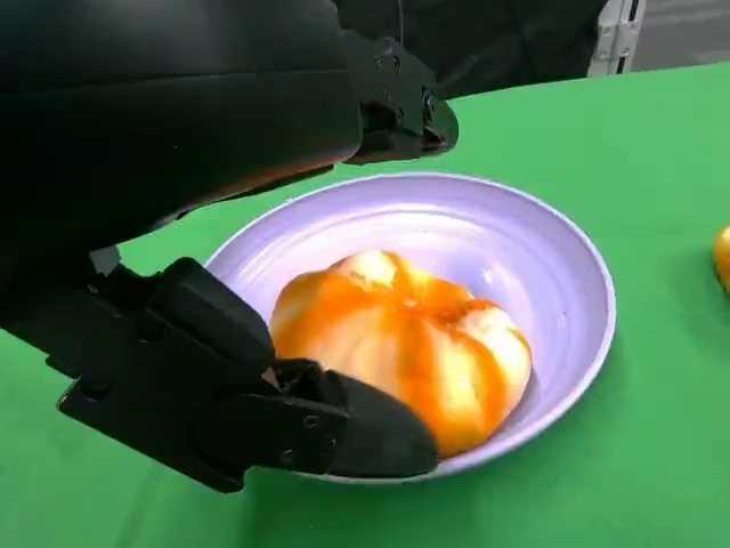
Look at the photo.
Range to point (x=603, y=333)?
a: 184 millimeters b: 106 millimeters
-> a
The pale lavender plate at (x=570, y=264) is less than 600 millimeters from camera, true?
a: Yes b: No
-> a
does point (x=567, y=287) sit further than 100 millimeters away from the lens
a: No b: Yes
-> b
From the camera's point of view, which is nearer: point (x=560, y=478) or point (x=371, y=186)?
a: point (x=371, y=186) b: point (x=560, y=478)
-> b
